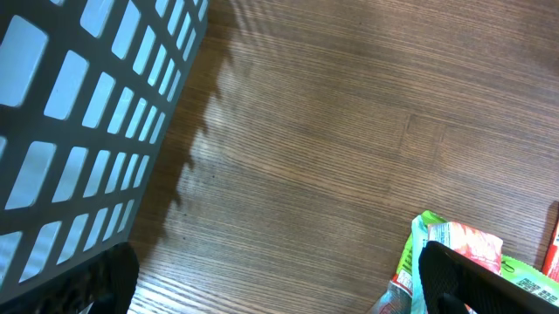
Operator: Would you say point 441,162 sits under 50 centimeters away from the camera? (yes/no)
Robot: yes
Operator: Tell me the distance from the viewpoint to point 478,208. Measure in cm.
Robot: ~27.4 centimeters
Operator: So how far away from us is point 340,122 in this picture (cm)?
Robot: ~28.0 centimeters
Operator: In this picture, how far from the camera is point 221,153 (cm)?
Robot: ~27.6 centimeters
Operator: Let me check the distance from point 443,119 to point 478,208. Measure in cm.
Robot: ~9.3 centimeters
Operator: I want to know how far point 457,217 is from point 507,268. Measure in cm.
Robot: ~5.6 centimeters
